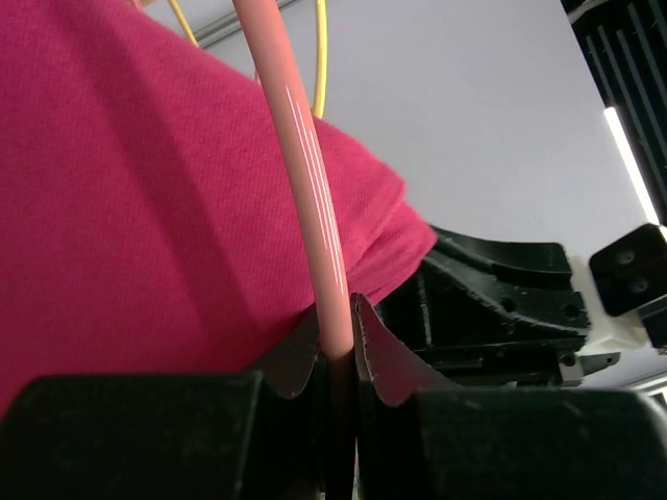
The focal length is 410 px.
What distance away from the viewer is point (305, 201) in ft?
0.288

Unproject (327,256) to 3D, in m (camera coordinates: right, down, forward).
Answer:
(-0.002, 0.001, 0.091)

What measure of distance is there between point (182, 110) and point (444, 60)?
31.64 inches

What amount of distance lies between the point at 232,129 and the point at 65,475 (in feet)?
0.345

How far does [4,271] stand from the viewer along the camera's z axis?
114 mm

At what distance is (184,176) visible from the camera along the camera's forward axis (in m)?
0.116

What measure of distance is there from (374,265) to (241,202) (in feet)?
0.177

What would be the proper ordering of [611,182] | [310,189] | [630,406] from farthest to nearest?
[611,182], [310,189], [630,406]

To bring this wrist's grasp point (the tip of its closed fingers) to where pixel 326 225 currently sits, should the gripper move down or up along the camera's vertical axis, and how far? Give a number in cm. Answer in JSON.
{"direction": "up", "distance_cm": 2.5}

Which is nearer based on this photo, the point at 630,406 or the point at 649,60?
the point at 630,406

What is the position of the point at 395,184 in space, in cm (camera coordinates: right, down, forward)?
(2.1, -2.4, 15.1)

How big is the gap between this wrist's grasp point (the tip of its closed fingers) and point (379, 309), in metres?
0.060

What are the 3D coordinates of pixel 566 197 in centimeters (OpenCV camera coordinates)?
(44.5, -10.4, 78.9)

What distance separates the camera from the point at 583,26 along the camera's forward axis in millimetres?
2228

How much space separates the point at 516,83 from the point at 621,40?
5.972ft

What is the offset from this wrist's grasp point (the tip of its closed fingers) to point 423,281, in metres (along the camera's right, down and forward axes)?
(0.038, -0.005, 0.038)

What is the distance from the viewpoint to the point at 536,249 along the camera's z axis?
217mm

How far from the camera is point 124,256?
0.382 feet

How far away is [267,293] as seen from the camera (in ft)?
0.401

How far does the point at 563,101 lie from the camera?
2.540ft

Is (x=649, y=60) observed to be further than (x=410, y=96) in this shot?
Yes

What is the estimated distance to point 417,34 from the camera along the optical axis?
804mm

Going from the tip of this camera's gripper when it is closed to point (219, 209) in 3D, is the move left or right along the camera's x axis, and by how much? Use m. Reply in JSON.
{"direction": "left", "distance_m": 0.036}

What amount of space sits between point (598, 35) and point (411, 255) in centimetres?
271.1

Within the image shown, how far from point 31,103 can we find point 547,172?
0.847 m

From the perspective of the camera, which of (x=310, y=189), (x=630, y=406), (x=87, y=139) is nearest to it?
(x=630, y=406)

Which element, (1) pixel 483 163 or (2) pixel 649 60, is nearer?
(1) pixel 483 163
